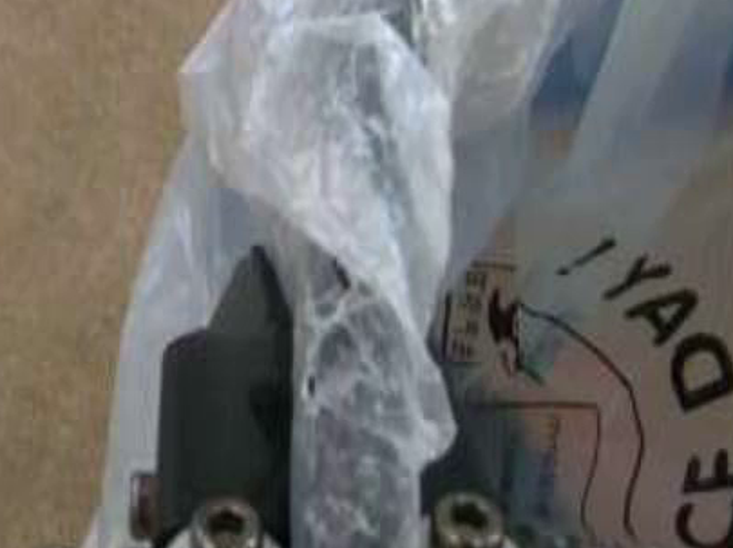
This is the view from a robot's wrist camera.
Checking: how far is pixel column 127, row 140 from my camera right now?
Approx. 604 mm.
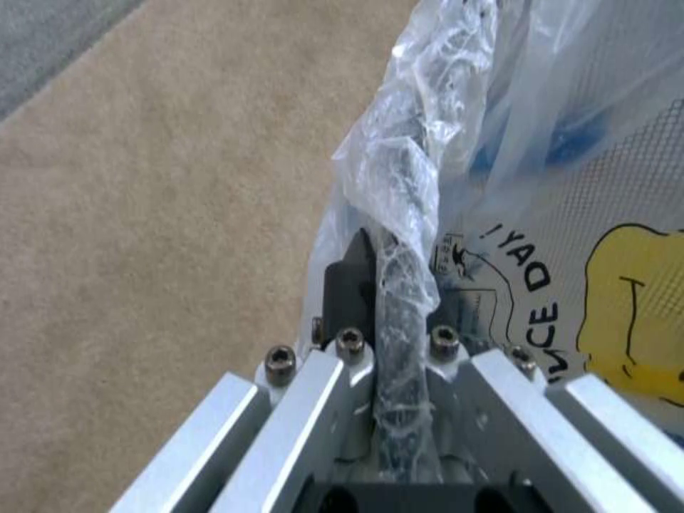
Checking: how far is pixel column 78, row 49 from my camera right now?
Approx. 575 mm.
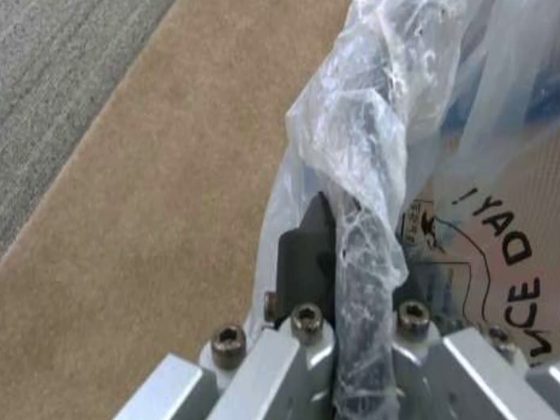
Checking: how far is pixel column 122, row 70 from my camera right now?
Approx. 603 mm.
